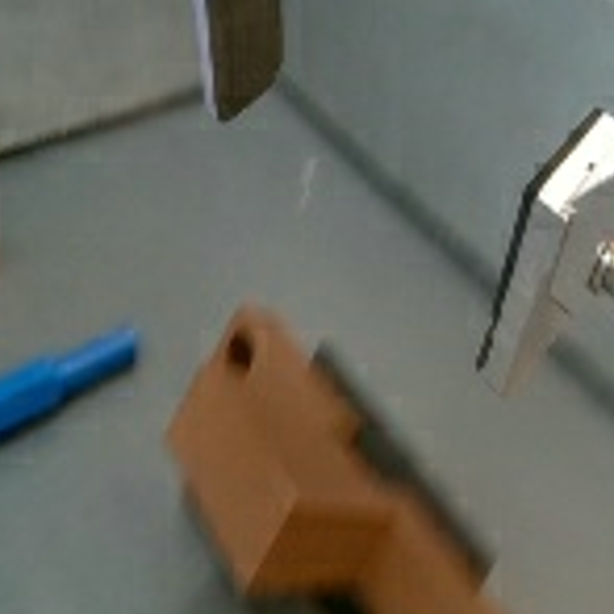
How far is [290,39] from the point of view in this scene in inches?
23.13

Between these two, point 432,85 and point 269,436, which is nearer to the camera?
point 269,436

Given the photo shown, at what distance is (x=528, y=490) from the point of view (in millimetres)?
341

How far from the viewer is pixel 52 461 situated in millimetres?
329

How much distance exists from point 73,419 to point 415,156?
0.924ft

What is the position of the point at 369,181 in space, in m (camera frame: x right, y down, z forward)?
(0.049, -0.073, 0.509)

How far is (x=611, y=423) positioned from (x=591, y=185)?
31.1cm

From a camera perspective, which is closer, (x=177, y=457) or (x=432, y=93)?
(x=177, y=457)

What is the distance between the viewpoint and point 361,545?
255mm

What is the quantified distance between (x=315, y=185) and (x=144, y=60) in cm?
16.5

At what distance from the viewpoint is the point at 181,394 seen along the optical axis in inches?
14.28

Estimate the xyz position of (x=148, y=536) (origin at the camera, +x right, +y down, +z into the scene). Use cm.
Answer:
(-7.5, 8.1, 30.7)

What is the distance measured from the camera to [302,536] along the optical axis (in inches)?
8.77

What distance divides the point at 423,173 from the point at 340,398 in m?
0.204

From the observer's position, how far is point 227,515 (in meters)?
0.225

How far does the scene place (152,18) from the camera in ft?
1.777

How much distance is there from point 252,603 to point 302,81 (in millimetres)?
377

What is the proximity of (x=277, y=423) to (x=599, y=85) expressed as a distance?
11.94 inches

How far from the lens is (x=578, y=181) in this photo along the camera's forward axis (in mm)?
104

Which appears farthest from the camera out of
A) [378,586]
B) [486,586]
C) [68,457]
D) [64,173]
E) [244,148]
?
[244,148]

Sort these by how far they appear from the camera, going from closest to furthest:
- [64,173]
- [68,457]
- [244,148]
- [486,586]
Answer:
1. [486,586]
2. [68,457]
3. [64,173]
4. [244,148]

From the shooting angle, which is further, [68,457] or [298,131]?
[298,131]

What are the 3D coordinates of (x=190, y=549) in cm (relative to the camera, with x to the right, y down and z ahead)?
(-5.5, 8.5, 30.5)
